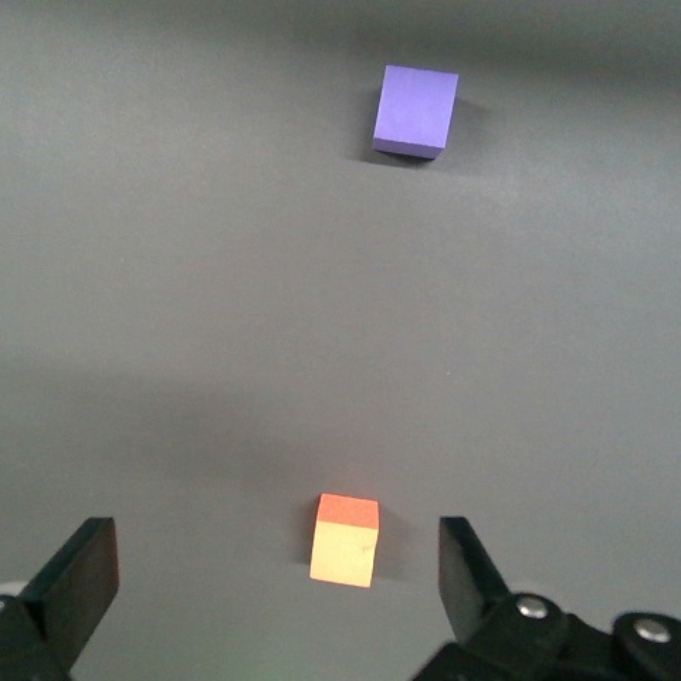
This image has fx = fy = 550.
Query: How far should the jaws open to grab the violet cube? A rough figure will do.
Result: 6 centimeters
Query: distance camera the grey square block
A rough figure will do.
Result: Not in frame
